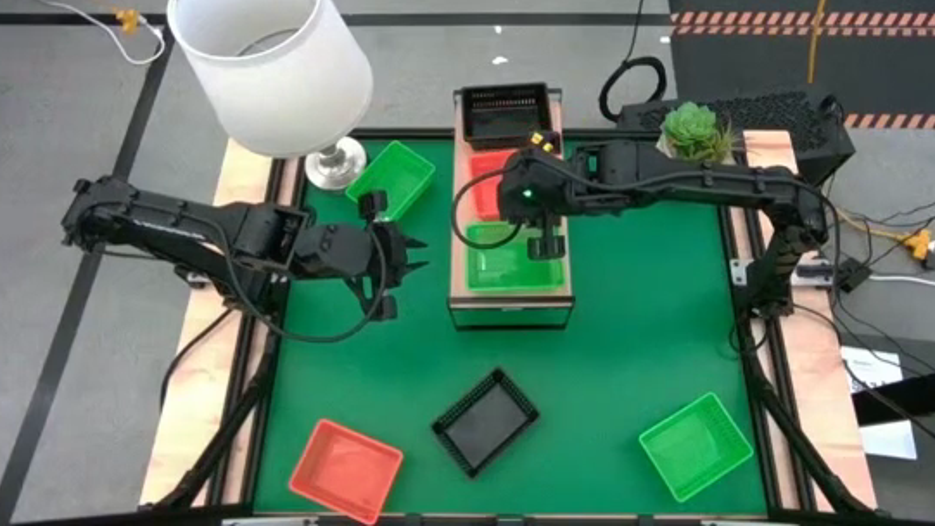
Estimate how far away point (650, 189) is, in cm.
61.3
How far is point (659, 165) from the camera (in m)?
0.628
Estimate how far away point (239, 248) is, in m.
0.639
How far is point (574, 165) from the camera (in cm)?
65.6
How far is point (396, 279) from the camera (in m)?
0.771
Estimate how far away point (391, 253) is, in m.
0.704
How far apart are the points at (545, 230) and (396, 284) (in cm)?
22.2
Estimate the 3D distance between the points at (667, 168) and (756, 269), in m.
0.389
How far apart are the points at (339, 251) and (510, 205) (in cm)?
22.8
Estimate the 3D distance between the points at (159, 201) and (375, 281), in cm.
28.1
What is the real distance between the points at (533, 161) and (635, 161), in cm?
11.5
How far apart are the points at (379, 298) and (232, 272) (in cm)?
30.2
